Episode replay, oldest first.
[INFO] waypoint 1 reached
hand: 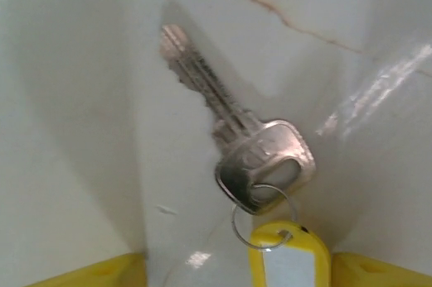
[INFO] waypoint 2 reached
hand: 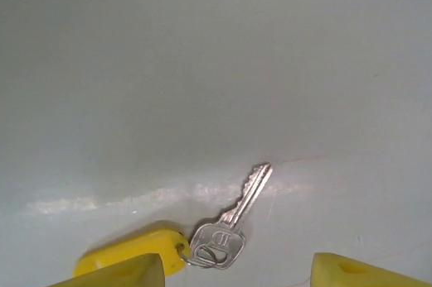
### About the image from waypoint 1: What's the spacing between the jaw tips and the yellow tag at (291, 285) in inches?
0.6

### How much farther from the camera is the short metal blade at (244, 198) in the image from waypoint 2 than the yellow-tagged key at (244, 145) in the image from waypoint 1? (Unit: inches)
2.2

